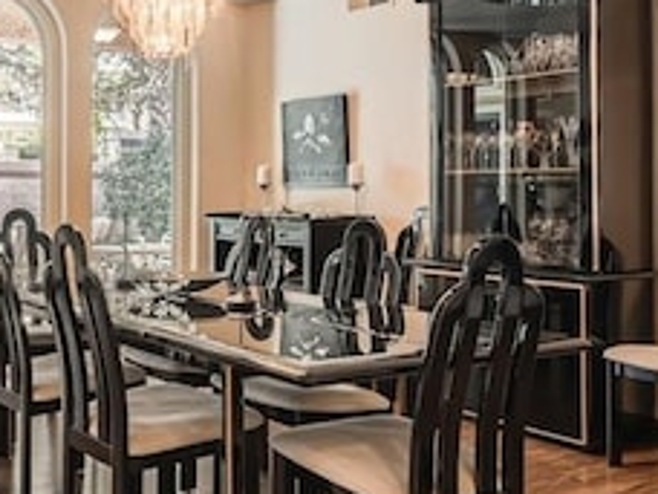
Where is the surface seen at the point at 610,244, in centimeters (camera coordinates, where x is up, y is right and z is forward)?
(4, 128, 476)

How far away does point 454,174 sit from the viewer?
5380mm

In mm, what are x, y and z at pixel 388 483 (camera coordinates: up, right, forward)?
(-612, 128, 2491)

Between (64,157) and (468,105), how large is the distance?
2.85 meters

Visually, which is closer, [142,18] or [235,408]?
[235,408]

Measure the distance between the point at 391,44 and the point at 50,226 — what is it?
2.74 metres

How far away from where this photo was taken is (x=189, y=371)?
3.68 meters

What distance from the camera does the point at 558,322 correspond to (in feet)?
15.9

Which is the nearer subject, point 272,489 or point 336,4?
point 272,489

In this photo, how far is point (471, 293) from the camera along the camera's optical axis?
235 cm

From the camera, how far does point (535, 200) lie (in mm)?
5029

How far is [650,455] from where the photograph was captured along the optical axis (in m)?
4.74

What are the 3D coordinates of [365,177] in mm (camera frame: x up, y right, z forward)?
(490, 205, 6348)

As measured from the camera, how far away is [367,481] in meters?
2.50

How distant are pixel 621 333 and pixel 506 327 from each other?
2.54 m

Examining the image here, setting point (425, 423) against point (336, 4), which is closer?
point (425, 423)

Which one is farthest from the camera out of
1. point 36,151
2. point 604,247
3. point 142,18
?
point 36,151

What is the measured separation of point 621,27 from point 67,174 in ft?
12.1

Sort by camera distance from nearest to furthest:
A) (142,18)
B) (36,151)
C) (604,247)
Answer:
(142,18) < (604,247) < (36,151)

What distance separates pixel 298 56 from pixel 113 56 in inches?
55.5

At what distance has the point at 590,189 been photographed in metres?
4.70

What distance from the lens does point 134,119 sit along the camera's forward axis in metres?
6.72

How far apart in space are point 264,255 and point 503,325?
1.92 m
